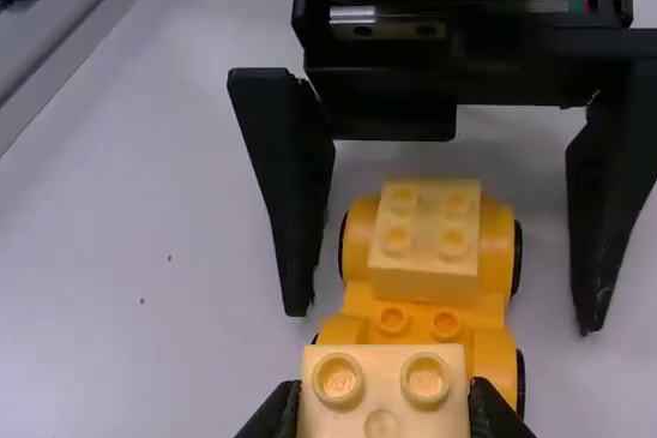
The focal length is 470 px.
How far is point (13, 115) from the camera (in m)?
0.26
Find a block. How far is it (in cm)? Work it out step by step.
Position in the image: (383, 432)
Edge pixels: (297, 430), (469, 430)
Apparent size = 469 − 297 = 172 px
Real size ≈ 3.2 cm
Depth = focal length × real size / apparent size = 470 × 3.2 / 172 = 8.7 cm
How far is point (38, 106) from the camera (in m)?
0.27
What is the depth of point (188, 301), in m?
0.18
